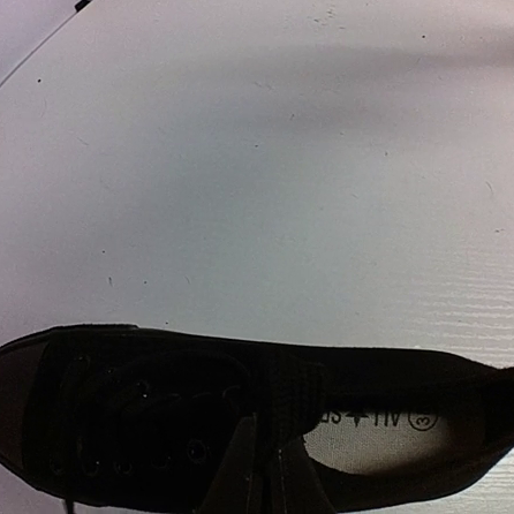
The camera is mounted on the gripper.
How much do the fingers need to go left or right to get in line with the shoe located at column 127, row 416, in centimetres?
left 5.5 cm
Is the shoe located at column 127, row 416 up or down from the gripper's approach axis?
down
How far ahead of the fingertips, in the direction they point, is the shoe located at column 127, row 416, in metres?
0.025 m
